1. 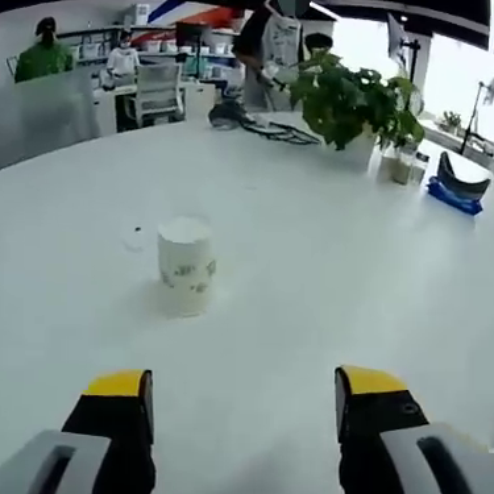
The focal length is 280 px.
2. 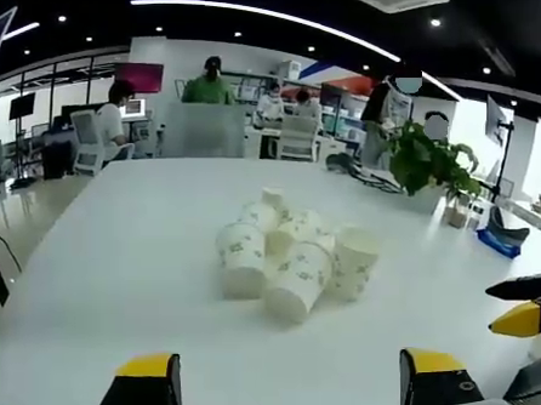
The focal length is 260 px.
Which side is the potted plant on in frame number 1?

right

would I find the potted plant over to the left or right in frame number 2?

right

